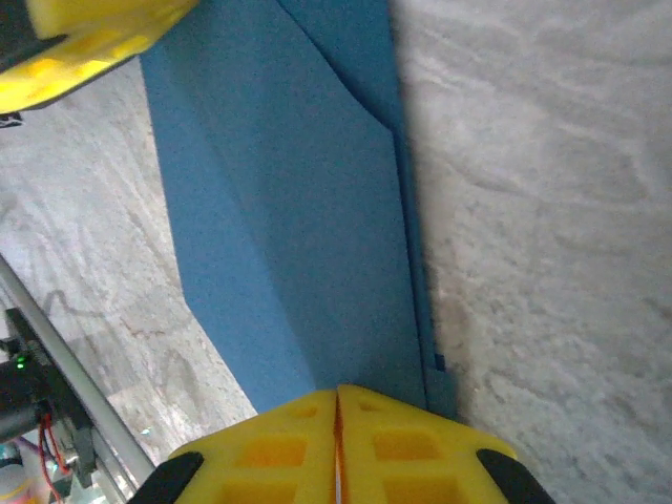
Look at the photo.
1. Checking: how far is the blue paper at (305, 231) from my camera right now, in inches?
4
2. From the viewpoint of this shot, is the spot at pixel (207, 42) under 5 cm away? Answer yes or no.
No
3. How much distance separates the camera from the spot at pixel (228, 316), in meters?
0.12
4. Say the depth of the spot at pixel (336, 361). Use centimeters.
9
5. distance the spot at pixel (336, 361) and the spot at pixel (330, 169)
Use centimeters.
4
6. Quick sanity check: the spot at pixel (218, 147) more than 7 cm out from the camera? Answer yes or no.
Yes
